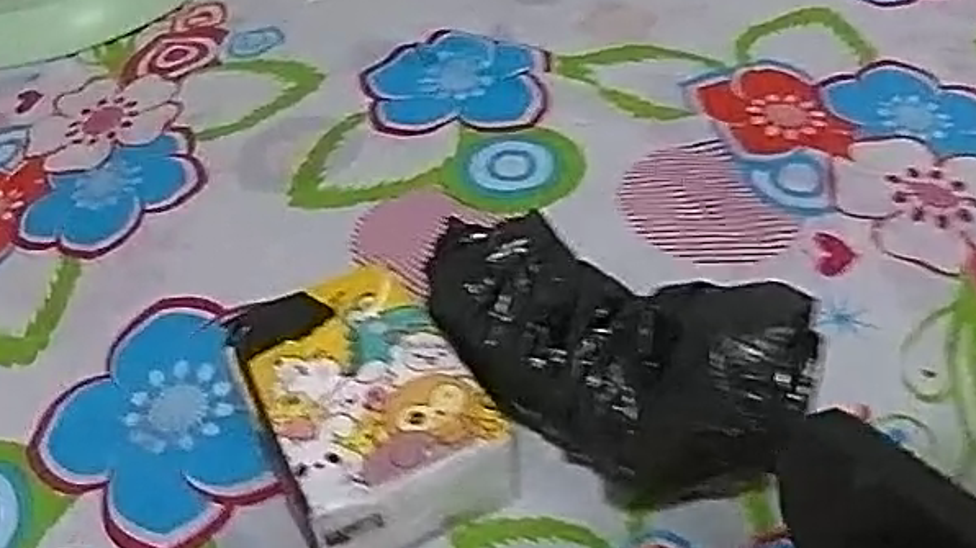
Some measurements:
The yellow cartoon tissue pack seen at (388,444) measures 4.8 centimeters across.
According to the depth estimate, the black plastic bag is 20.9 centimeters from the camera.
